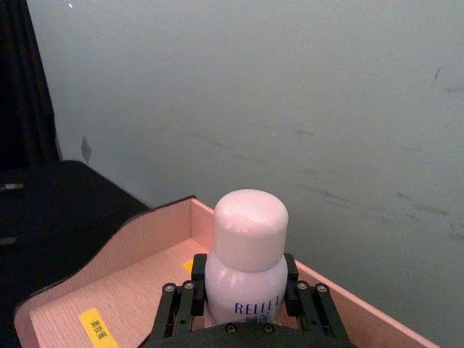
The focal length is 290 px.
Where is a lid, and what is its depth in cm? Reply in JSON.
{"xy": [250, 217], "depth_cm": 11.9}
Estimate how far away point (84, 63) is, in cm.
61.6
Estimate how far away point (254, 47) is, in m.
0.313
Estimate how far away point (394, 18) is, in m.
0.219
